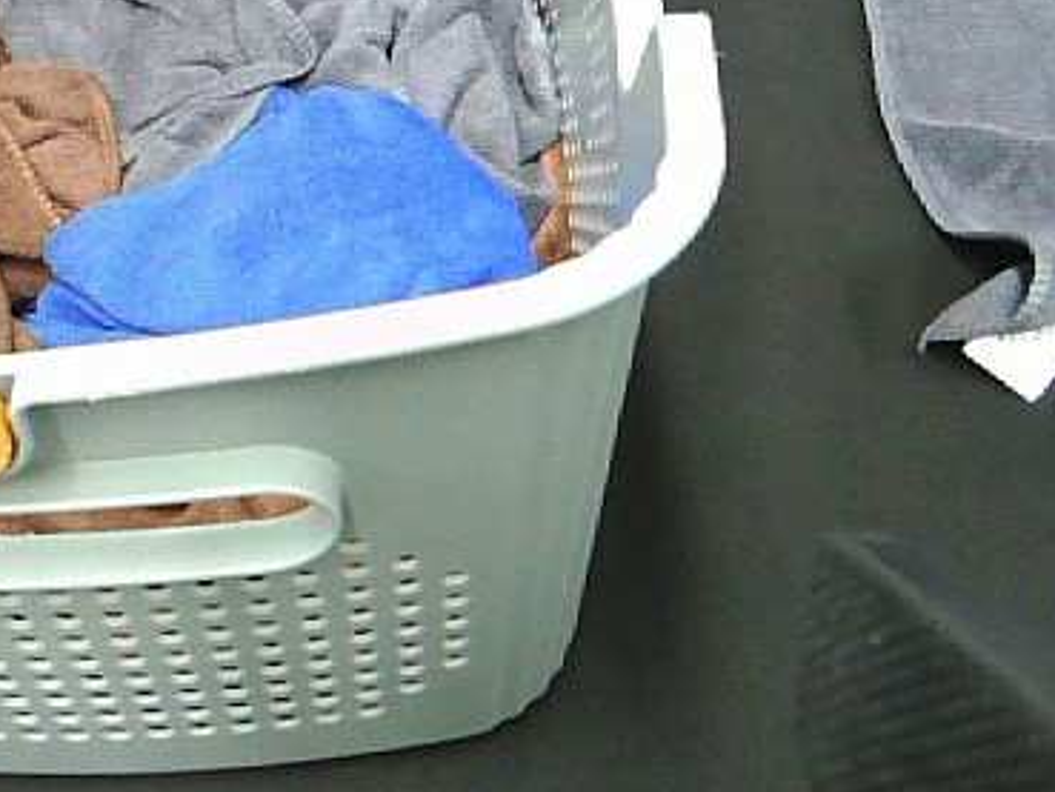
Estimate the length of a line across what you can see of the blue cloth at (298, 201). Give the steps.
True span ≈ 13.5 cm
Opposite edges: (50, 243), (490, 170)
Span in pixels = √((490 - 50)² + (243 - 170)²) = 446 px
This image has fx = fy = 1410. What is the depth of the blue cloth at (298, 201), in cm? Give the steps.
Distance from the camera = focal length · true span / span in pixels = 1410 · 13.5 / 446 = 42.7 cm
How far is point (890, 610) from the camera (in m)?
0.103
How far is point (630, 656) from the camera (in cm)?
38.1
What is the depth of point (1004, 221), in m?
0.471
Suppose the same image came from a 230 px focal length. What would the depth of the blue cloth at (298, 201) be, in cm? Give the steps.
Distance from the camera = focal length · true span / span in pixels = 230 · 13.5 / 446 = 7.0 cm
